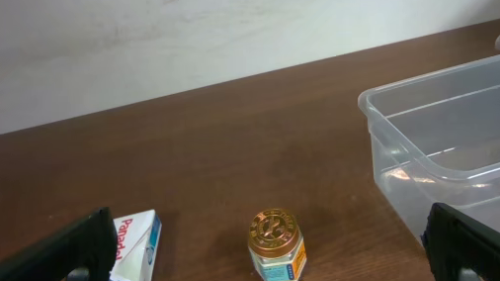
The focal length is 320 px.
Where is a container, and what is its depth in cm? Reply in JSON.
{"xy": [276, 237], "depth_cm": 23.6}
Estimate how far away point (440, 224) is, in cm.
8.8
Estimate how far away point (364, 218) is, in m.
0.30
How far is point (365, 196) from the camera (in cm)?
32.1
